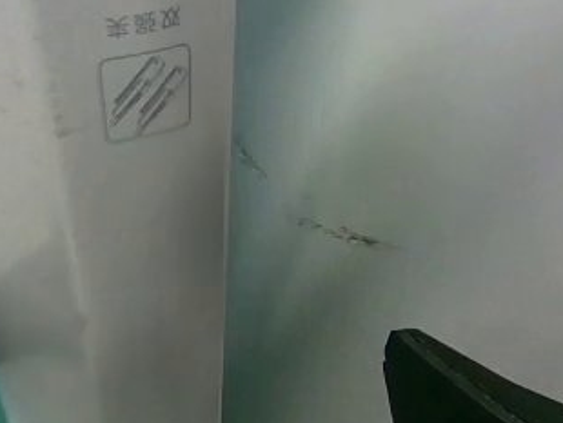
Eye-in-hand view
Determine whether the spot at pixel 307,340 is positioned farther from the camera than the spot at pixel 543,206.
Yes
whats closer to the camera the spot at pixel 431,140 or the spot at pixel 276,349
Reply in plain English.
Weighing the spot at pixel 431,140 against the spot at pixel 276,349 for camera distance, the nearer is the spot at pixel 431,140.
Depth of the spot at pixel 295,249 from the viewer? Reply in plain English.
The spot at pixel 295,249 sits 0.173 meters from the camera.
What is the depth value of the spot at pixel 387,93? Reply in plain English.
Along the camera's viewing axis, the spot at pixel 387,93 is 0.156 meters out.
